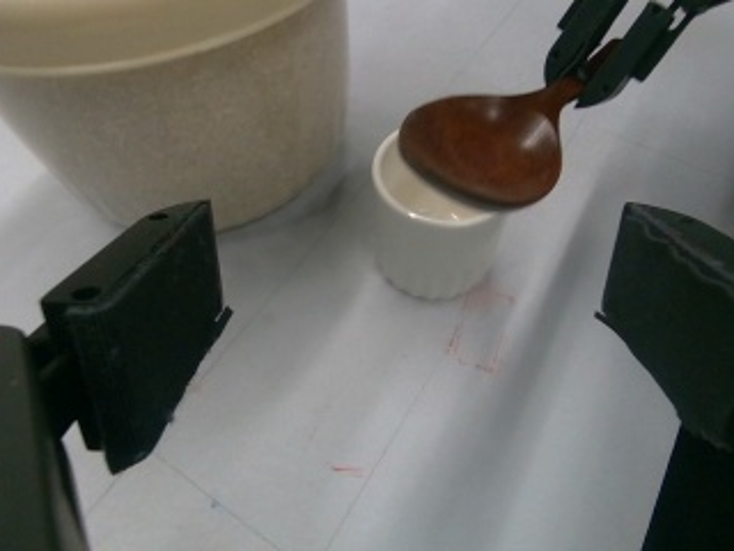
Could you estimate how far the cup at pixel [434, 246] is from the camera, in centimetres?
about 21.5 centimetres
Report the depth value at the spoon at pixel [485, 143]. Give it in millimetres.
about 184 millimetres
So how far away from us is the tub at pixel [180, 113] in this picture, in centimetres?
about 19.3 centimetres
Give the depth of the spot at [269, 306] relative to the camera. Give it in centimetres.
about 26.2 centimetres
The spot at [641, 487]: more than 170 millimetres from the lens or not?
yep
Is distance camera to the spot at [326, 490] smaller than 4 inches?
nope
